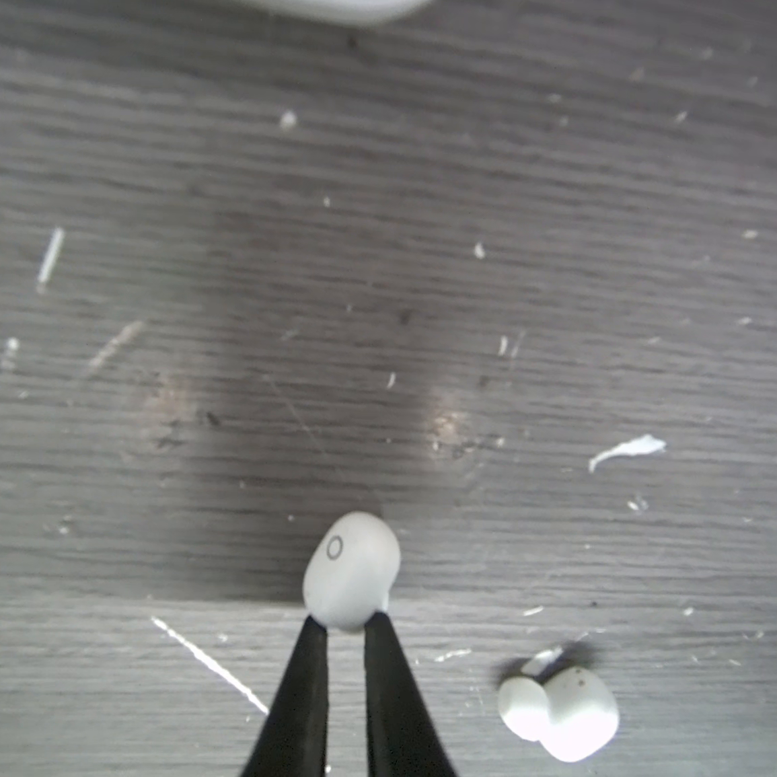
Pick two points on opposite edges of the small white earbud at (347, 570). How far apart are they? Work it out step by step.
True span ~ 1.8 cm
Edges: (310, 559), (392, 584)
Apparent span = sqrt((392 - 310)**2 + (584 - 559)**2) = 86 px
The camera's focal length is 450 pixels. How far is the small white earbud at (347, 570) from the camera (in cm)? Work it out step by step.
Distance from the camera = focal length * true span / apparent span = 450 * 1.8 / 86 = 9.4 cm
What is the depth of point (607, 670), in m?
0.122
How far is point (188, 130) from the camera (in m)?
0.066
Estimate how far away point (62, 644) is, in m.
0.104
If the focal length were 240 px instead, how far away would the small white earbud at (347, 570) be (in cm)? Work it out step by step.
Distance from the camera = focal length * true span / apparent span = 240 * 1.8 / 86 = 5.0 cm
